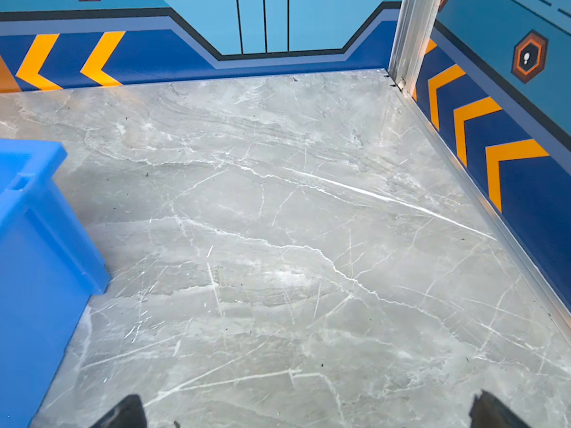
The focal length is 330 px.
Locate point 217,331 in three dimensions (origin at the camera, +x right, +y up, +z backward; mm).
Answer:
(-51, -85, -255)

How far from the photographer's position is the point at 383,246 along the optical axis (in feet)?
0.997

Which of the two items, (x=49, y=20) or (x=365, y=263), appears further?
(x=49, y=20)

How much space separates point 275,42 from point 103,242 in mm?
372

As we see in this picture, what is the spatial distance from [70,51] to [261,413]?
1.675ft

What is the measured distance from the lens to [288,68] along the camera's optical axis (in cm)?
54.7

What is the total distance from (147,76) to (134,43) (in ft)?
0.154

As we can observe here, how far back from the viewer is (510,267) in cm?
28.7

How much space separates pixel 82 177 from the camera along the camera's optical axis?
368 millimetres

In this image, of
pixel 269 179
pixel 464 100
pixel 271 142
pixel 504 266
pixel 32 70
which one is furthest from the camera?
pixel 32 70

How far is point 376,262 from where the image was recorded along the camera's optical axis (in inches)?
11.51

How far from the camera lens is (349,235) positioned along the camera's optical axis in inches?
12.34

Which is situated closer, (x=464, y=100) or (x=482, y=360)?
(x=482, y=360)

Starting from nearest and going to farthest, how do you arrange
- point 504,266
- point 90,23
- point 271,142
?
point 504,266, point 271,142, point 90,23

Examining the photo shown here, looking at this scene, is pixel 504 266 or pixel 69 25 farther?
pixel 69 25

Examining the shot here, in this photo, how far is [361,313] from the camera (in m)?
0.262

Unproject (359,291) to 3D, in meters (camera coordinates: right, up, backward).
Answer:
(0.063, -0.062, -0.275)

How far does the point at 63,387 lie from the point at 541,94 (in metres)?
0.477

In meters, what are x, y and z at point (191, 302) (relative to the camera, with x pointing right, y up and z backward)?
(-0.075, -0.068, -0.271)

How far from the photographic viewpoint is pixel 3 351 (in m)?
0.191

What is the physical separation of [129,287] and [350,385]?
191mm

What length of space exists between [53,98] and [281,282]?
403 millimetres

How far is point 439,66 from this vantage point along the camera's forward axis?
1.580 feet
